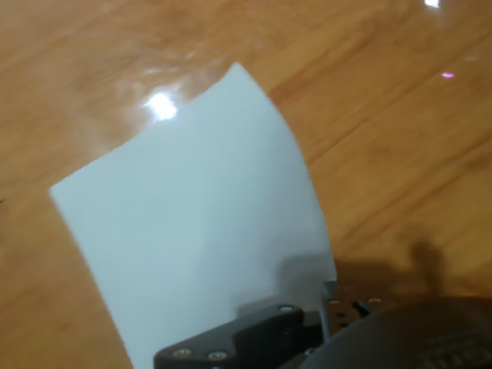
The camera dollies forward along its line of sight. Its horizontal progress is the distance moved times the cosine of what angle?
87 deg.
